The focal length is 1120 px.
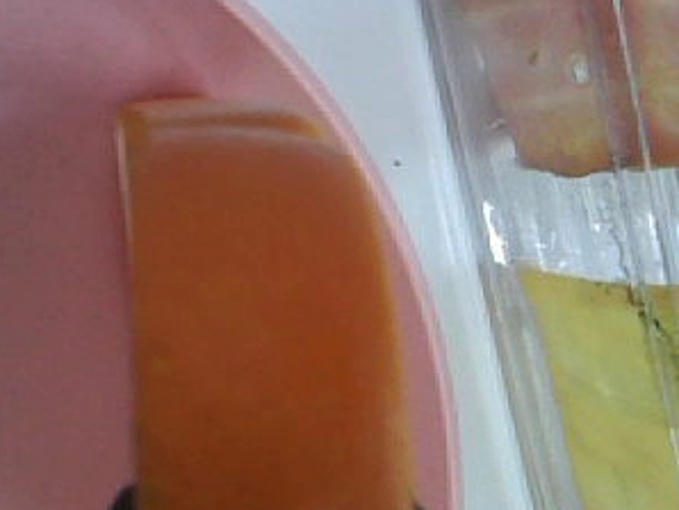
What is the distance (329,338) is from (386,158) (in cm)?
16.9

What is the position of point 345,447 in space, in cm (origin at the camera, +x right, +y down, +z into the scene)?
(0.0, 1.3, 7.8)

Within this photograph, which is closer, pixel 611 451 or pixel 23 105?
pixel 23 105

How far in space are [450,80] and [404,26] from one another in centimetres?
1.6

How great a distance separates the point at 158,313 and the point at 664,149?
159 millimetres

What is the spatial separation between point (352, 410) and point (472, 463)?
191 millimetres

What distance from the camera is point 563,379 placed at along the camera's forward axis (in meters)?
0.261

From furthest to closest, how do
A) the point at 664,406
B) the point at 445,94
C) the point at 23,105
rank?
the point at 445,94, the point at 664,406, the point at 23,105

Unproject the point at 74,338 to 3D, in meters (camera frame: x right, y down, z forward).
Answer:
(-0.044, 0.014, 0.184)

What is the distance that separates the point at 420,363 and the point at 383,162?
0.171ft

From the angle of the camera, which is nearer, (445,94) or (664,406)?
(664,406)

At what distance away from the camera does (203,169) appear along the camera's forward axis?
85 millimetres

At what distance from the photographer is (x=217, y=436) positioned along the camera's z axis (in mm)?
75

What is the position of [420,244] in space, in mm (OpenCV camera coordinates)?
(18, -2, 253)

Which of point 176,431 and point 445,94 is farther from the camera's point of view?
point 445,94

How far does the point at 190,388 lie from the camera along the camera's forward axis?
76 millimetres

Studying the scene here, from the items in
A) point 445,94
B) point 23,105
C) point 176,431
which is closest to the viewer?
point 176,431

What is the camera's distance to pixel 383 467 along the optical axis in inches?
3.11

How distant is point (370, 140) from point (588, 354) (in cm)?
6.7

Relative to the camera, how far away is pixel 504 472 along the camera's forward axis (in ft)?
0.891

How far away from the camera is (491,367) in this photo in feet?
0.880

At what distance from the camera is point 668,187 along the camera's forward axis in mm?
223

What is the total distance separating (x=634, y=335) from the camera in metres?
0.237
